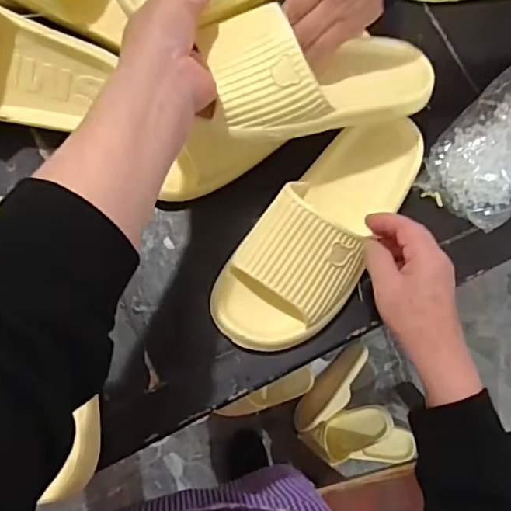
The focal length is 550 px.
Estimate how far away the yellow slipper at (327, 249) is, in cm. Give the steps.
Edges: (408, 119), (237, 346)
True size across the line of sight: about 25.5 cm
Size in pixels = sqrt((408 - 237)^2 + (346 - 119)^2) = 284 px
Distance = focal length * true size / size in pixels = 550 * 25.5 / 284 = 49.4 cm
